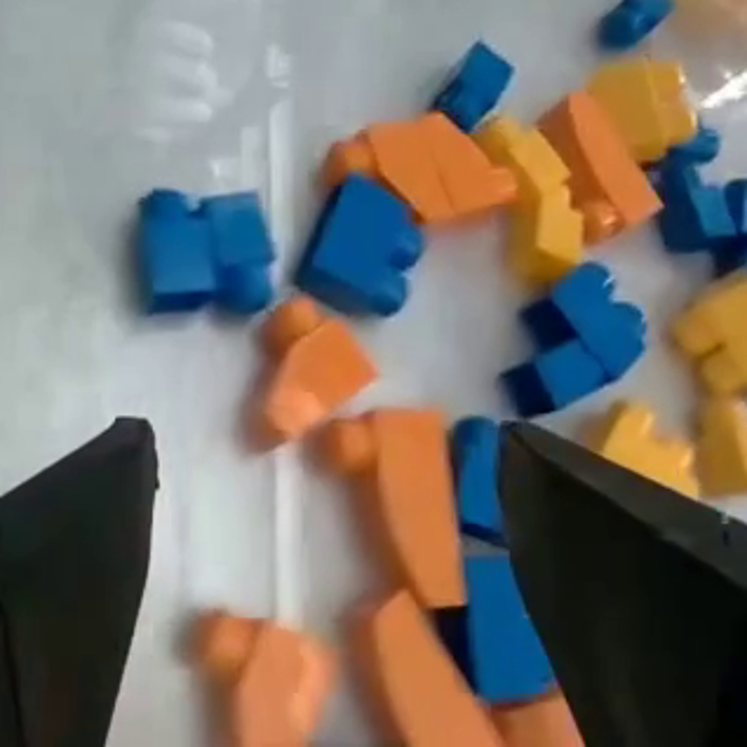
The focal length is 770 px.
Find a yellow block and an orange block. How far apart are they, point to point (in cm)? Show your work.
Yellow block: pixel (628, 440), depth ≈ 42.8 cm
Orange block: pixel (388, 445), depth ≈ 37.2 cm
Gap in the image plane ≈ 14.5 cm
Depth gap = 42.8 - 37.2 = 5.6 cm
Straight-line distance = √(gap in the image plane² + depth gap²) = √(14.5² + 5.6²) = 15.5 cm
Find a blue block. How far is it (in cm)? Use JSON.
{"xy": [362, 254], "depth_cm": 40.5}
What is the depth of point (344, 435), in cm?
37.2
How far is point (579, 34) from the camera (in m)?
0.57
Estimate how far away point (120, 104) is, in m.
0.42
